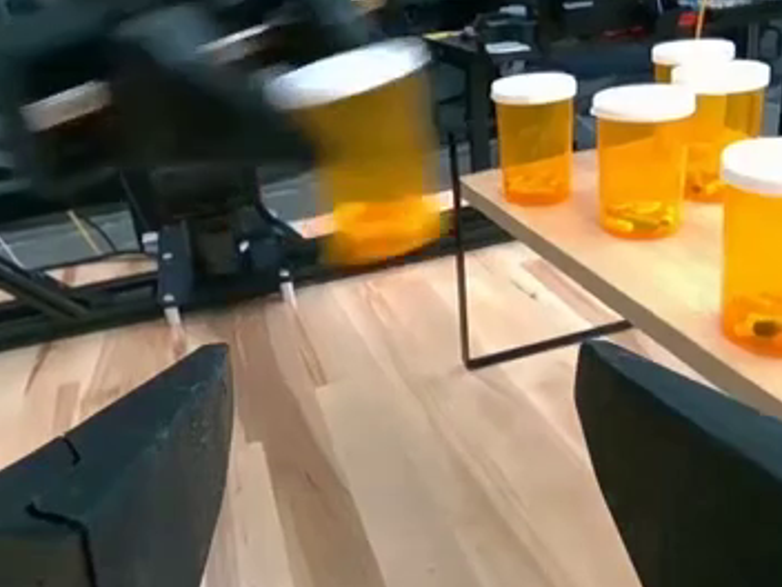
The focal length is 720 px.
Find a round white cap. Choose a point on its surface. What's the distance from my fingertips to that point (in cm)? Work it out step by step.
Where the fingertips would meet: pixel (417, 368), depth ≈ 10.9 cm
Round white cap: pixel (543, 87), depth ≈ 39.3 cm
Ahead = object depth - fingertip depth = 39.3 - 10.9 = 28.4 cm
Right of the fingertips ≈ 9.6 cm
Down from the fingertips ≈ -10.5 cm
Straight-line distance = sqrt(ahead^2 + right^2 + down^2) = sqrt(28.4^2 + 9.6^2 + (-10.5)^2) = 31.8 cm
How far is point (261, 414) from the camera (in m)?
0.503
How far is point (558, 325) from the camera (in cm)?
56.3
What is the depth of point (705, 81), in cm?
37.1
